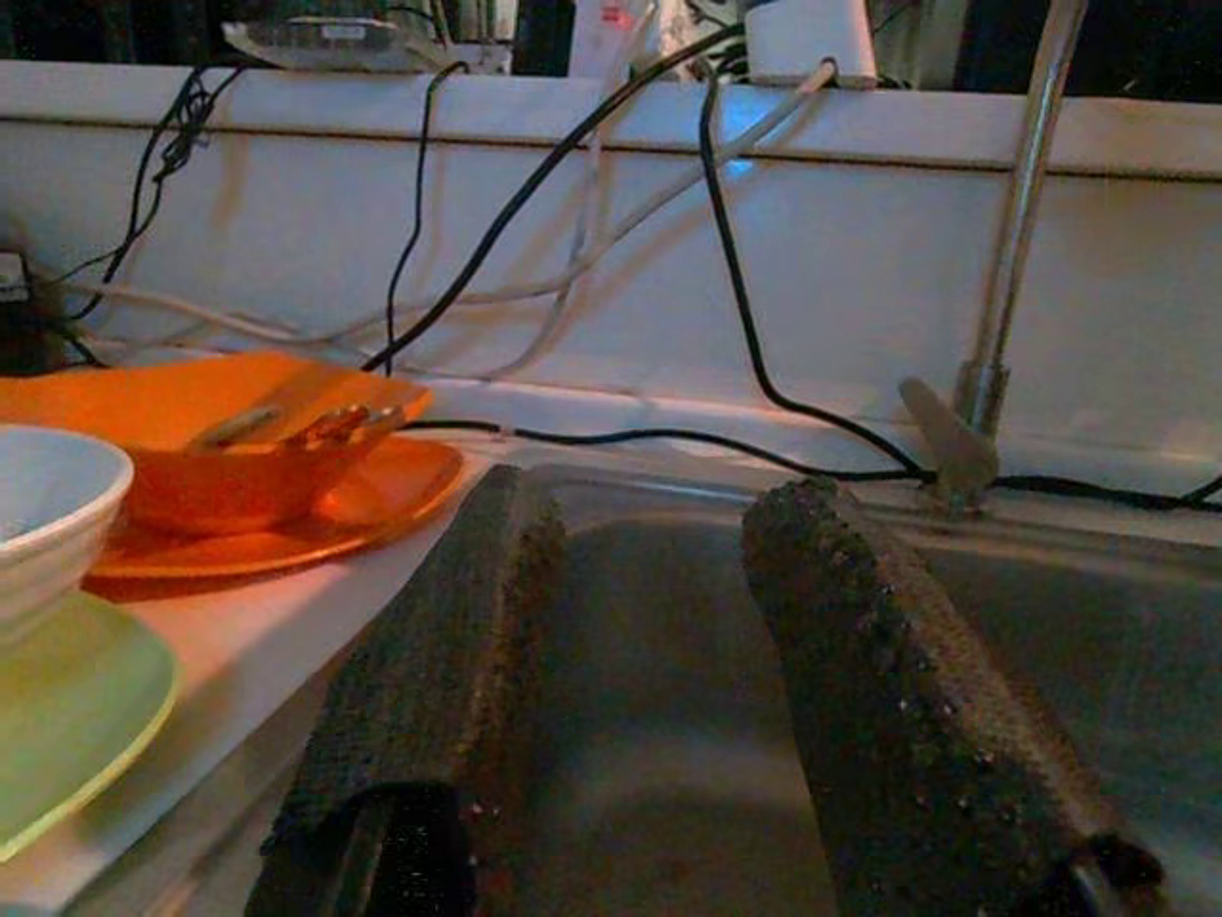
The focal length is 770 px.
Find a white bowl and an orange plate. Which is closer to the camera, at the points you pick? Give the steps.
White bowl: pixel (65, 482), depth ≈ 24.7 cm
Orange plate: pixel (405, 478), depth ≈ 40.9 cm
Depths: 24.7 < 40.9
Closer to the camera: white bowl
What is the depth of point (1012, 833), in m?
0.057
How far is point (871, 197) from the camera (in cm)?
45.7
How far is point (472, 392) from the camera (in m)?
0.542
